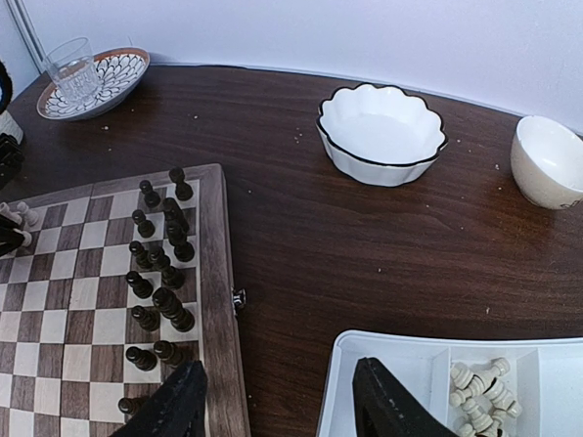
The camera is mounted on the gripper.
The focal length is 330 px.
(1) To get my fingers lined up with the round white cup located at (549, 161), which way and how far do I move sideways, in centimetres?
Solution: I'd say 33.3 cm to the right.
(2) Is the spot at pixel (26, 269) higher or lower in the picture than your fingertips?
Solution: The spot at pixel (26, 269) is higher in the picture.
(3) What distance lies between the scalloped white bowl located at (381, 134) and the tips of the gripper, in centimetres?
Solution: I'd put it at 33.0 cm.
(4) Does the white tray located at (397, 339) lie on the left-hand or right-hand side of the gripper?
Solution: It's right for the white tray located at (397, 339).
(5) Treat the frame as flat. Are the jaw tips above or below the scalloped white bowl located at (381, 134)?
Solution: The jaw tips appear below the scalloped white bowl located at (381, 134) in the frame.
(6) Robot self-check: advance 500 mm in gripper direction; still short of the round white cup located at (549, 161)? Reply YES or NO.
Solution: NO.
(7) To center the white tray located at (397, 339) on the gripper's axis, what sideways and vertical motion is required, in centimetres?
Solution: You'd move 7.9 cm to the right and 7.7 cm down.
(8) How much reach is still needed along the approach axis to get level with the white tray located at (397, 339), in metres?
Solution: Approximately 0.081 m.
